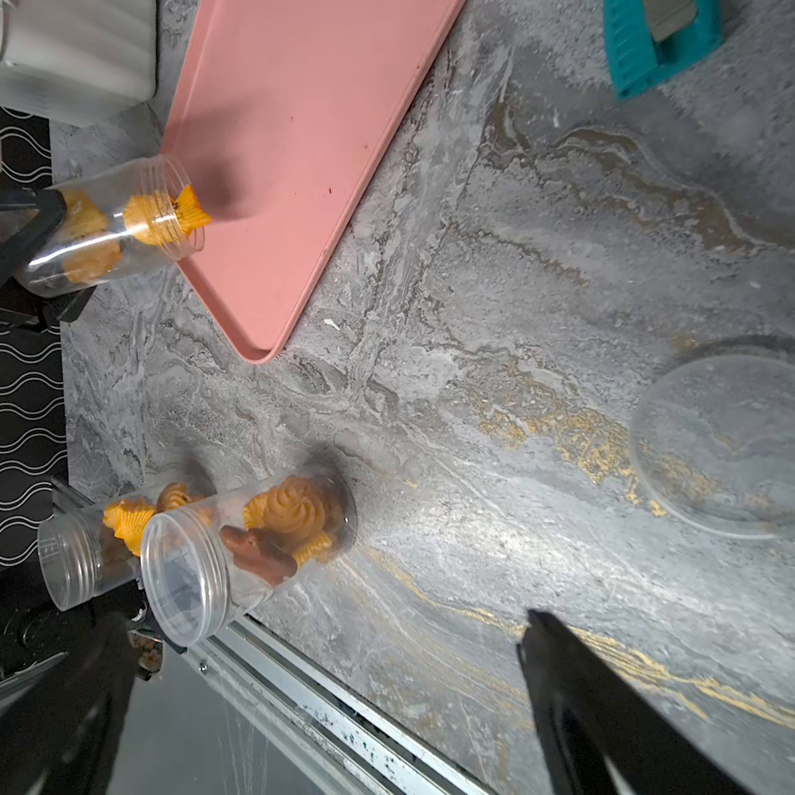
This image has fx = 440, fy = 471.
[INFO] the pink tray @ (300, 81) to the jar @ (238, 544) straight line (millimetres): 276
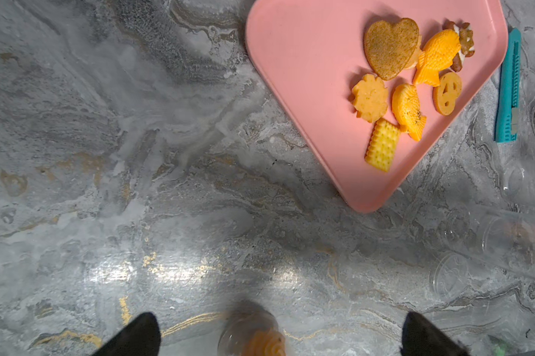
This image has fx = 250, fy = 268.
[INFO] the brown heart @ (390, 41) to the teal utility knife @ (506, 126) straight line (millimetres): 239
